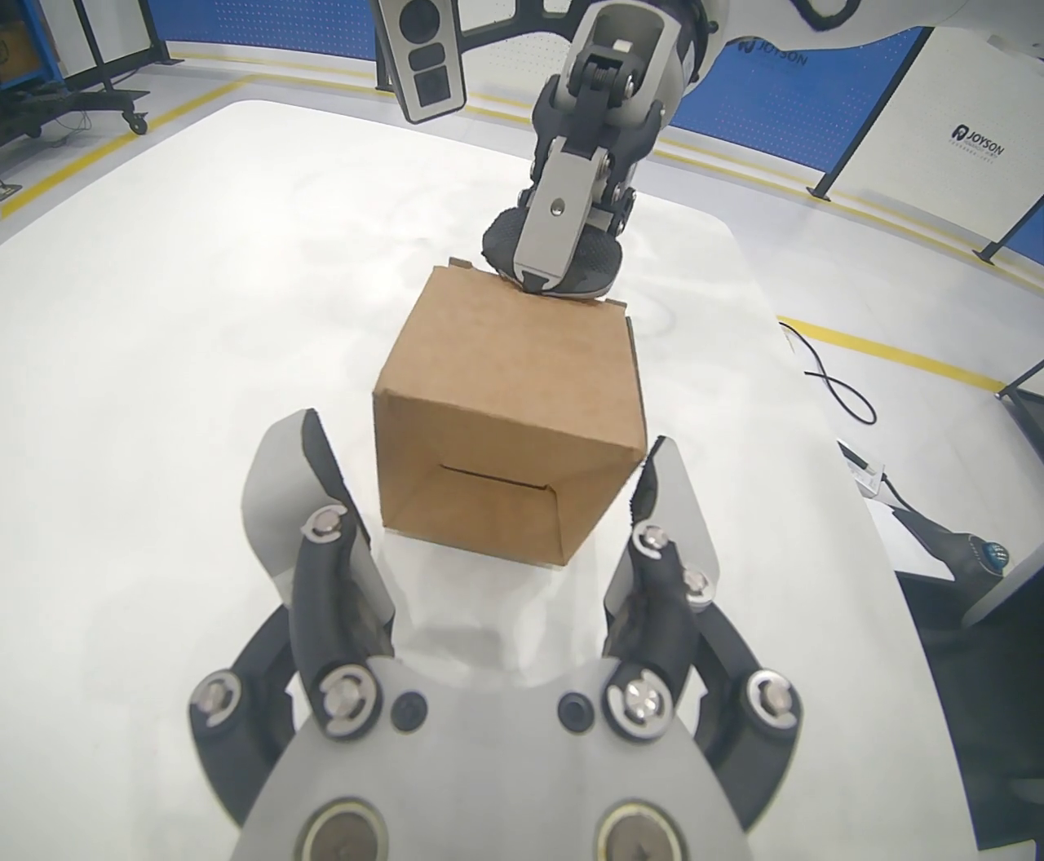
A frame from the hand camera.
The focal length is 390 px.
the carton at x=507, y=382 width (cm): 7.8
